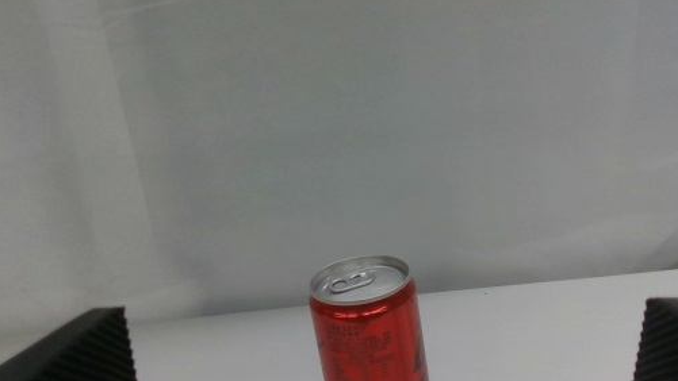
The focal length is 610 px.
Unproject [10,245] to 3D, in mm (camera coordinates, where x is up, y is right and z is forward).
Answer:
(-56, -337, 641)

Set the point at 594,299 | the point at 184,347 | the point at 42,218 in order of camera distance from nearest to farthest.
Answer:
the point at 594,299, the point at 184,347, the point at 42,218

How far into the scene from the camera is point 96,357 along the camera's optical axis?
0.350ft

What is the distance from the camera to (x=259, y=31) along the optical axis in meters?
0.553

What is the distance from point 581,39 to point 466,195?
0.569 feet

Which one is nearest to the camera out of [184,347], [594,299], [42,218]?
[594,299]

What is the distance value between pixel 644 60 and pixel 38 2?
1.783 ft

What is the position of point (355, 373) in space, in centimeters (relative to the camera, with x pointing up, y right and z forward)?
(-8.8, 0.8, 29.6)

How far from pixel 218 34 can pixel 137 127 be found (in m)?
0.120

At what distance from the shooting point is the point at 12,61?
574 millimetres

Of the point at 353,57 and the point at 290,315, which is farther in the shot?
the point at 290,315

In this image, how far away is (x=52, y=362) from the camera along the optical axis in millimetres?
95

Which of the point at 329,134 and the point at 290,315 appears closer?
the point at 329,134

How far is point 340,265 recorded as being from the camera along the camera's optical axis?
33.3 cm

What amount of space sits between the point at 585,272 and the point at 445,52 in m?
0.264

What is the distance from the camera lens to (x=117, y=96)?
578mm

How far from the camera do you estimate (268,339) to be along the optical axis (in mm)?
577

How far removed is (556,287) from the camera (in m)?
0.572

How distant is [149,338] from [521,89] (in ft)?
1.417

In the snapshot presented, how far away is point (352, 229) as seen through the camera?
61.1 cm

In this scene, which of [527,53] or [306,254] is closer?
[527,53]

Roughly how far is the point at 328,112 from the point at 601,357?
0.309 metres

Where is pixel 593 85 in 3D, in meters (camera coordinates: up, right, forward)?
(0.095, 0.230, 0.549)
